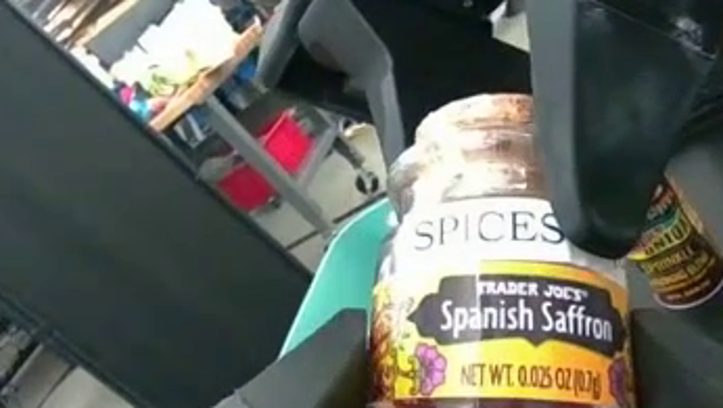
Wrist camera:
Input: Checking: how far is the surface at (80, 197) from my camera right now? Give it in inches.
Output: ~64.1 inches
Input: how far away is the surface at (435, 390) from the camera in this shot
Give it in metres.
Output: ~0.088 metres
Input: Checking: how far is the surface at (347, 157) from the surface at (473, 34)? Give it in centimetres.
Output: ~358.6 centimetres
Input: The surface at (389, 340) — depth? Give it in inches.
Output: ~3.8 inches
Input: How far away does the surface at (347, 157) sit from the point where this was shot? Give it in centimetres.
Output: ~374.3 centimetres
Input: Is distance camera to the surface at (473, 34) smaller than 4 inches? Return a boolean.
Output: false
